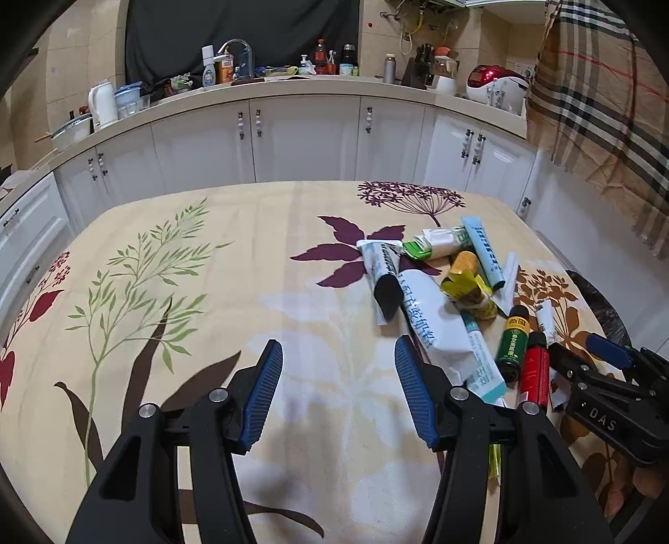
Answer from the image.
Need depth of pixel column 331, row 386 from the camera. Use inches.
5.8
Farther one, pixel column 233, row 440 or pixel column 186, row 257?
pixel column 186, row 257
More than 6 inches between the camera and pixel column 433, row 422?
no
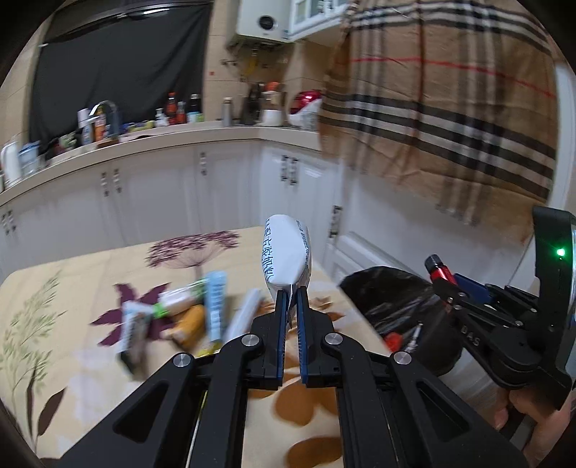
Need depth of pixel column 379, row 69 from the camera. Use inches.
14.8
Farther one, pixel column 445, row 85 or pixel column 316, row 365?
pixel column 445, row 85
More than 7.5 inches between the camera and pixel column 273, row 267?
no
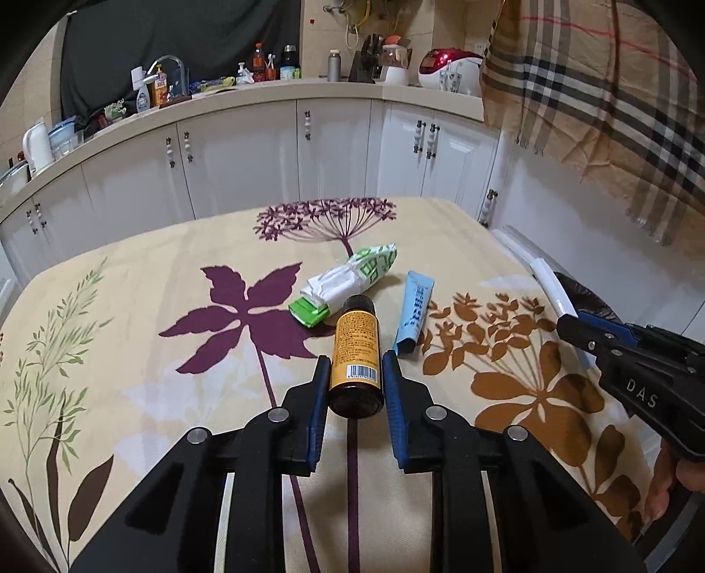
Need depth of pixel column 328, row 264 from the camera. Use inches.
9.3
Farther one, pixel column 545, row 320 or pixel column 231, row 441?
pixel column 545, row 320
More than 20 inches between the camera and pixel column 287, row 252?
no
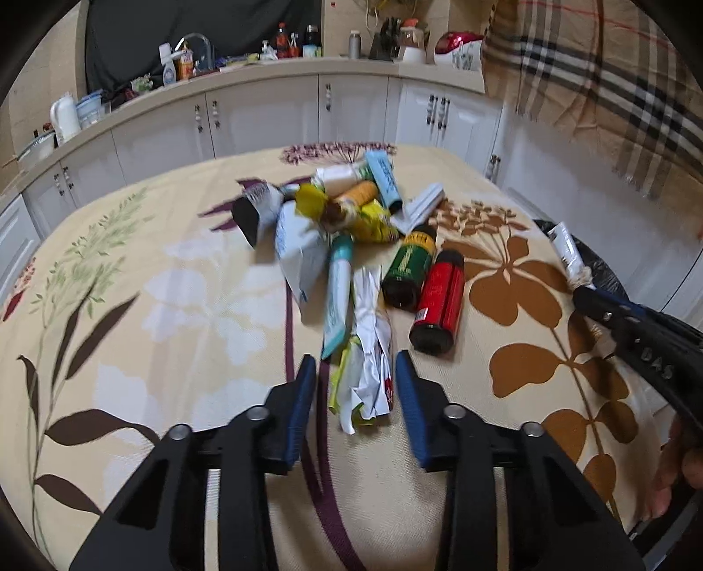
Need depth of pixel column 262, row 330 from the camera. Use inches.
5.7
Farther one, pixel column 376, row 435 or pixel column 224, row 348?
pixel column 224, row 348
More than 2 inches between the camera and pixel column 375, row 369?
yes
